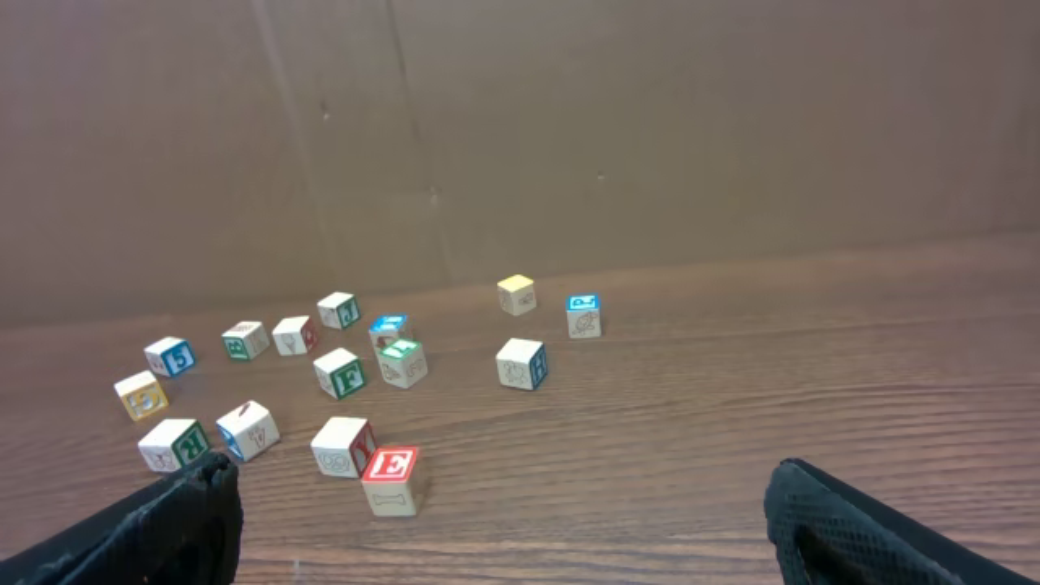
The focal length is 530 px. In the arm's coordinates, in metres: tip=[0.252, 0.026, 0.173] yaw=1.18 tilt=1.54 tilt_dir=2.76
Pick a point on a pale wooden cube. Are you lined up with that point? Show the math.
Pale wooden cube: at (345, 446)
Where the gripper would land, going straight down: below the picture
Error right in the picture ≈ -0.144 m
Error up in the picture ≈ 0.206 m
Picture right, in the arm's axes = (cos(yaw), sin(yaw)) = (cos(1.18), sin(1.18)) = (0.381, 0.925)
Picture up, in the arm's axes = (-sin(yaw), cos(yaw)) = (-0.925, 0.381)
Move = error right × picture right + error up × picture up = -0.144 × (0.381, 0.925) + 0.206 × (-0.925, 0.381) = (-0.245, -0.055) m
Goal = tip + move = (0.252, 0.026) + (-0.245, -0.055) = (0.007, -0.029) m
Length of the move = √((-0.245)² + (-0.055)²) = 0.251 m
Lined up (within 0.02 m)? 0.251 ≥ 0.02, so no
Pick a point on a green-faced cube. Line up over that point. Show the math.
Green-faced cube: at (337, 366)
Where the gripper would land, going straight down: below the picture
Error right in the picture ≈ -0.183 m
Error up in the picture ≈ 0.308 m
Picture right, in the arm's axes = (cos(yaw), sin(yaw)) = (cos(1.18), sin(1.18)) = (0.381, 0.925)
Picture up, in the arm's axes = (-sin(yaw), cos(yaw)) = (-0.925, 0.381)
Move = error right × picture right + error up × picture up = -0.183 × (0.381, 0.925) + 0.308 × (-0.925, 0.381) = (-0.355, -0.052) m
Goal = tip + move = (0.252, 0.026) + (-0.355, -0.052) = (-0.103, -0.026) m
Length of the move = √((-0.355)² + (-0.052)²) = 0.359 m
Already lined up (within 0.02 m)? 0.359 ≥ 0.02, so no
